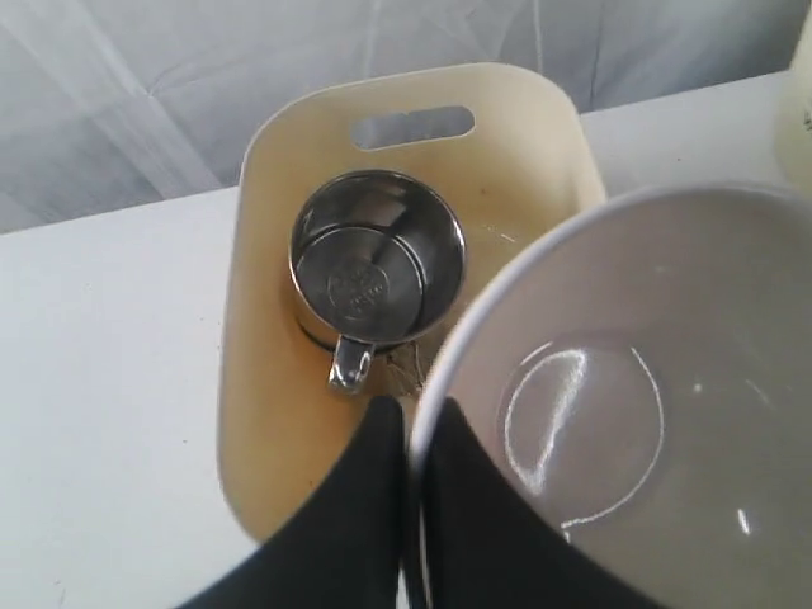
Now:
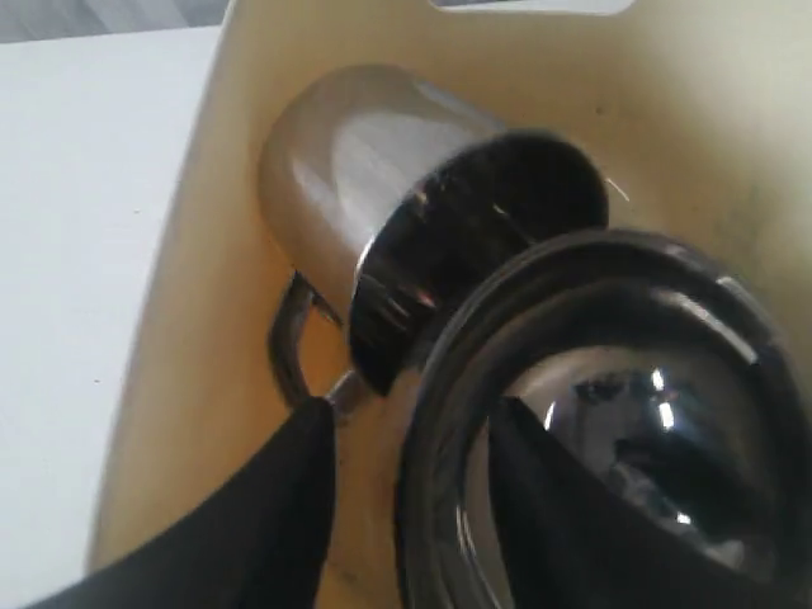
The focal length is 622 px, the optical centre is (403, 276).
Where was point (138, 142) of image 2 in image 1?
[196, 270]
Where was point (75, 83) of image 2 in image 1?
[147, 234]
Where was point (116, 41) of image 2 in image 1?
[174, 202]
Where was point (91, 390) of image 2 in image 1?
[176, 448]
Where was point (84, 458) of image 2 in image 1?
[175, 497]
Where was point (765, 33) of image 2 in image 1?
[580, 156]
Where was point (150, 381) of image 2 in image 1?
[237, 392]
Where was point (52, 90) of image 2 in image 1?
[131, 242]
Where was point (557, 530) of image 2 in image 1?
on the gripper
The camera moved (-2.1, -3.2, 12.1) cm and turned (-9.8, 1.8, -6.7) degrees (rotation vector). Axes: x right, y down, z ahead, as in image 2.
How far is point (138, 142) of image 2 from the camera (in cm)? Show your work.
Match in image 1: (196, 270)
Lens distortion: small
Corrected for the turn = (196, 270) rotated by (9.8, -1.8, 6.7) degrees = (178, 136)
Disparity in x = 178 - 138 = 40 px
Pixels from centre = 178 - 403 = -225 px
Depth = (focal length * move right - pixels from centre * move ahead) / disparity = (622 * (-2.1) - (-225) * 12.1) / 40 = (-1306.2 - (-2722.5)) / 40 = 1416.3 / 40 = 35.4 cm
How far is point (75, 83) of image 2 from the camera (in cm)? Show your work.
Match in image 1: (147, 234)
Lens distortion: small
Corrected for the turn = (147, 234) rotated by (9.8, -1.8, 6.7) degrees = (129, 91)
Disparity in x = 129 - 75 = 54 px
Pixels from centre = 129 - 403 = -274 px
Depth = (focal length * move right - pixels from centre * move ahead) / disparity = (622 * (-2.1) - (-274) * 12.1) / 54 = (-1306.2 - (-3315.4)) / 54 = 2009.2 / 54 = 37.2 cm
